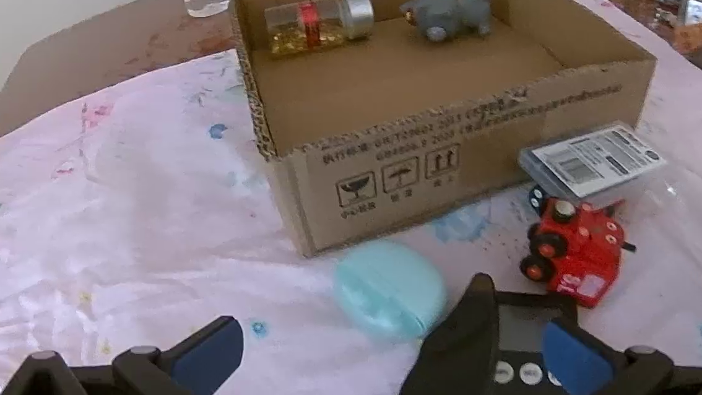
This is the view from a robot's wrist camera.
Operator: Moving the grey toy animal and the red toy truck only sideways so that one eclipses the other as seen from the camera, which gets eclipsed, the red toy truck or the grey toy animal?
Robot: The grey toy animal.
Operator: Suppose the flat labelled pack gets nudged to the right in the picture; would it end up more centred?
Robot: No.
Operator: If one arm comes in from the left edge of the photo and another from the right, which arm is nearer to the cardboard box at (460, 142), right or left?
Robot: Right.
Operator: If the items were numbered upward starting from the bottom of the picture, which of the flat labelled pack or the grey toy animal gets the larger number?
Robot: The grey toy animal.
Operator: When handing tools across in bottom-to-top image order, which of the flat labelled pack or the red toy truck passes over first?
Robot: The red toy truck.
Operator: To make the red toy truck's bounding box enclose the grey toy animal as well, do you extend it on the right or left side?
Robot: Left.
